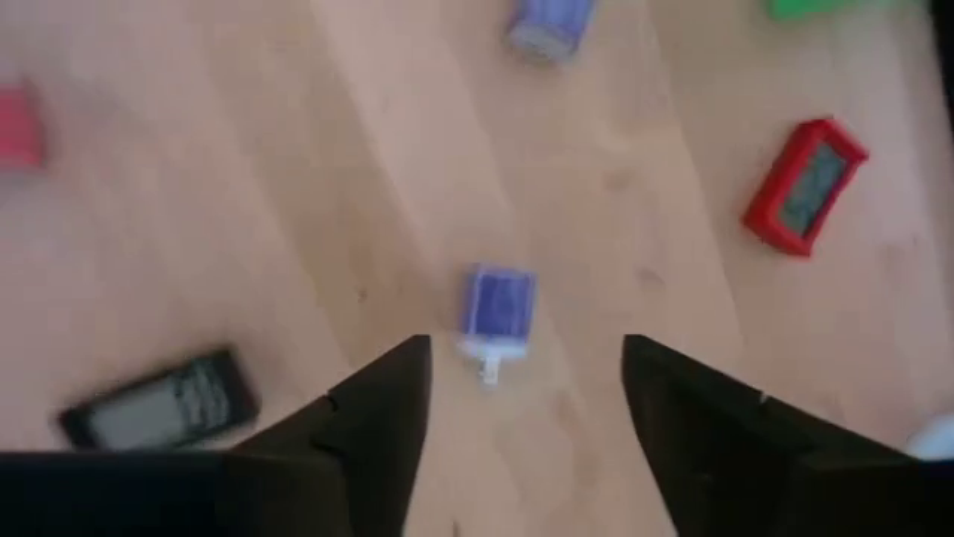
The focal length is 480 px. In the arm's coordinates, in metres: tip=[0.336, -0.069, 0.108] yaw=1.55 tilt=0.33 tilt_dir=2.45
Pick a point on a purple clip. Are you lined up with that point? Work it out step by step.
Purple clip: at (497, 311)
Where the gripper would land: (451, 288)
Gap right in the picture ≈ 0.021 m
Gap up in the picture ≈ -0.012 m
Picture right, in the arm's axes = (cos(yaw), sin(yaw)) = (cos(1.55), sin(1.55)) = (0.021, 1.000)
Picture up, in the arm's axes = (-sin(yaw), cos(yaw)) = (-1.000, 0.021)
Move = gap right × picture right + gap up × picture up = 0.021 × (0.021, 1.000) + (-0.012) × (-1.000, 0.021) = (0.012, 0.021) m
Goal = tip + move = (0.336, -0.069) + (0.012, 0.021) = (0.348, -0.048) m
Length of the move = √(0.012² + 0.021²) = 0.024 m
Lined up (within 0.02 m)? 0.024 ≥ 0.02, so no
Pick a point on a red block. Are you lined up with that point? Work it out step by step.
Red block: at (807, 188)
Where the gripper would land: (451, 288)
Gap right in the picture ≈ 0.188 m
Gap up in the picture ≈ 0.048 m
Picture right, in the arm's axes = (cos(yaw), sin(yaw)) = (cos(1.55), sin(1.55)) = (0.021, 1.000)
Picture up, in the arm's axes = (-sin(yaw), cos(yaw)) = (-1.000, 0.021)
Move = gap right × picture right + gap up × picture up = 0.188 × (0.021, 1.000) + 0.048 × (-1.000, 0.021) = (-0.044, 0.189) m
Goal = tip + move = (0.336, -0.069) + (-0.044, 0.189) = (0.292, 0.120) m
Length of the move = √((-0.044)² + 0.189²) = 0.194 m
Lined up (within 0.02 m)? 0.194 ≥ 0.02, so no
